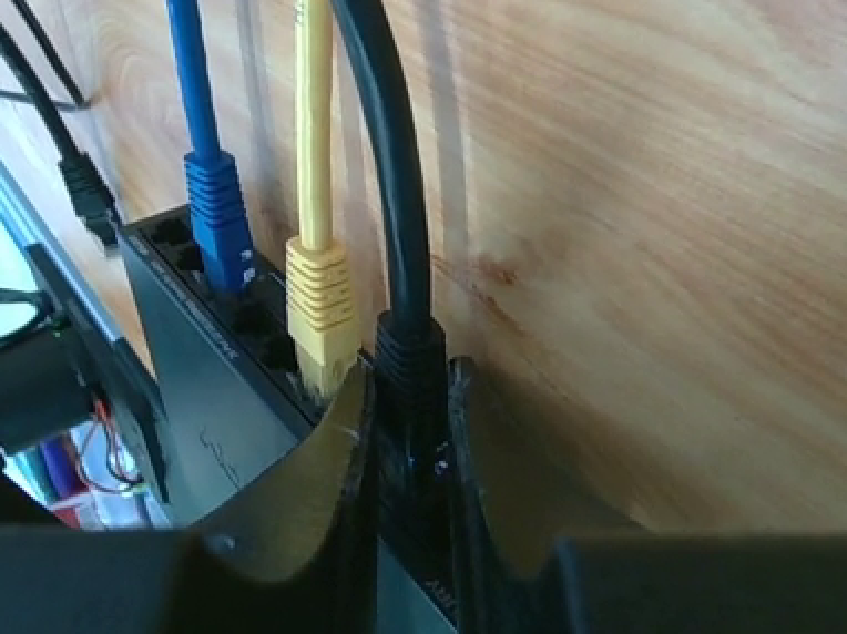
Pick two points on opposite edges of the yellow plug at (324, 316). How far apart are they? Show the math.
Real span: about 1.3 cm
Edges: (289, 322), (353, 312)
Apparent span = sqrt((353 - 289)^2 + (322 - 312)^2) = 65 px
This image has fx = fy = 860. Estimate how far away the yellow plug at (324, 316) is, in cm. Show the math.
Distance from the camera = focal length * real span / apparent span = 860 * 1.3 / 65 = 17.2 cm
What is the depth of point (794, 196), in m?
0.08
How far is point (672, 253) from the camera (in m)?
0.10
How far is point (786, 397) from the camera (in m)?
0.09
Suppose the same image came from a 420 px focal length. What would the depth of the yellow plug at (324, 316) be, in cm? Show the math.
Distance from the camera = focal length * real span / apparent span = 420 * 1.3 / 65 = 8.4 cm
